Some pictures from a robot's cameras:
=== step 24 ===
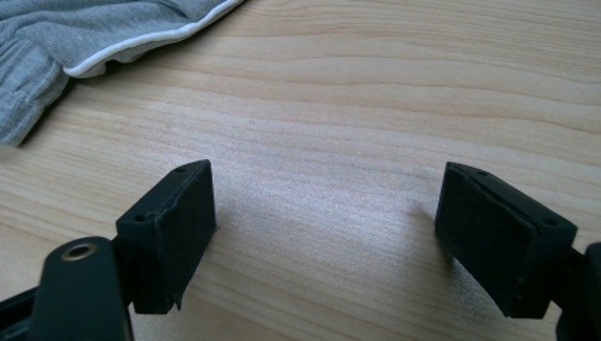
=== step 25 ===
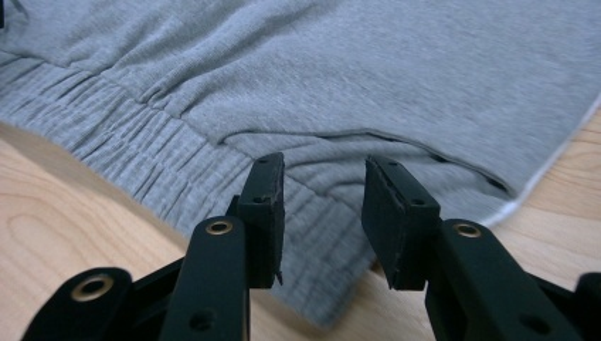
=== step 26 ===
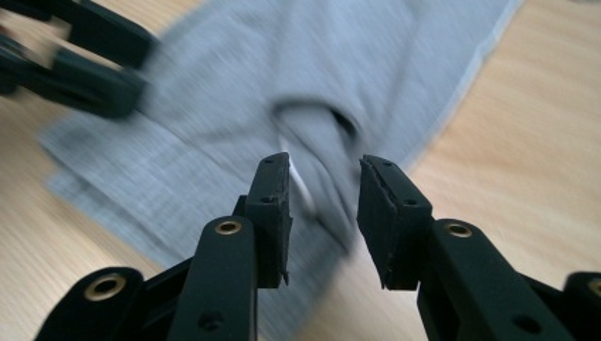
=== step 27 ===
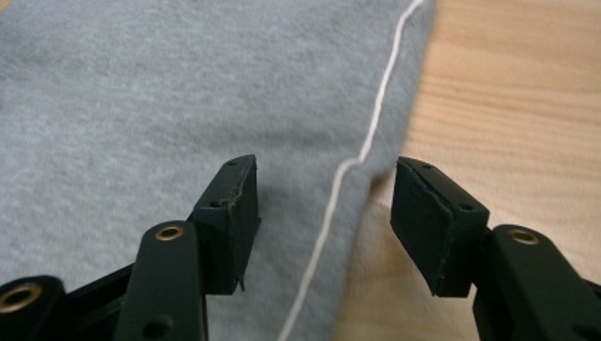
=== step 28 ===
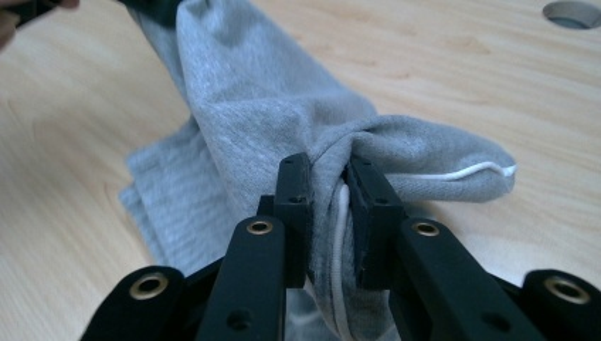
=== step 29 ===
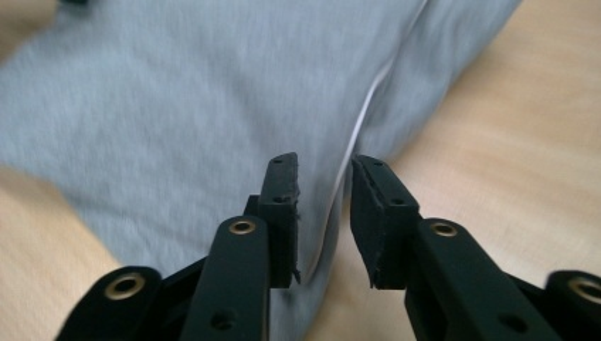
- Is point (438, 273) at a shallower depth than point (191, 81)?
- Yes.
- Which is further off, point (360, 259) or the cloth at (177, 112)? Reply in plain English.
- The farther one is the cloth at (177, 112).
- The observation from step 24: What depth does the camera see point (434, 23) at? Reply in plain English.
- 0.150 m or so.
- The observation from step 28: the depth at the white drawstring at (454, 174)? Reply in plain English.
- About 0.129 m.
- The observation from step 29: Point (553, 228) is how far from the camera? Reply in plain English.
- 0.133 m or so.
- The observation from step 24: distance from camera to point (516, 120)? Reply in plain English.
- Its depth is about 0.123 m.
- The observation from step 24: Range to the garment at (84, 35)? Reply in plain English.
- That's 0.123 m.
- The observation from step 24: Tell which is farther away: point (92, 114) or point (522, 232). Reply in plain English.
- Point (92, 114), by depth.
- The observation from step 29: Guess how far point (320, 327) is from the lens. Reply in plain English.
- About 0.118 m.
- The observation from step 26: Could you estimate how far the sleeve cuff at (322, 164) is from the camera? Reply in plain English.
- It's roughly 0.168 m from the lens.
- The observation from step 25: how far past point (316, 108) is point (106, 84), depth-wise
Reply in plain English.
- About 0.031 m.
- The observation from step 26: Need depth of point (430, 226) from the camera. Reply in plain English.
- The camera is 0.075 m from point (430, 226).
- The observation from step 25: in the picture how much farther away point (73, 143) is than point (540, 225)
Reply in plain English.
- Roughly 0.026 m farther from the camera.
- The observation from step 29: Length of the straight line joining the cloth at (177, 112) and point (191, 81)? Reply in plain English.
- ~0.021 m
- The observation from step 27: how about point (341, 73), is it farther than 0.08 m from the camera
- Yes.
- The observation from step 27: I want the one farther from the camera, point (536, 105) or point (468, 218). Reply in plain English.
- Point (536, 105) is deeper.
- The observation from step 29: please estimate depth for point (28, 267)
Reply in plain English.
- I'd estimate 0.141 m.
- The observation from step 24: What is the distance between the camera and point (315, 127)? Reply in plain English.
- About 0.121 m from the camera.
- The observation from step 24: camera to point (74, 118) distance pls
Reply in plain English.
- It's roughly 0.123 m from the lens.
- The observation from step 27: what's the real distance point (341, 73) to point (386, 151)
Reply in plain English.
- approx 0.048 m
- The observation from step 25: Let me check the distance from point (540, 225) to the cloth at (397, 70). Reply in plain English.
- About 0.089 m, straight-line.
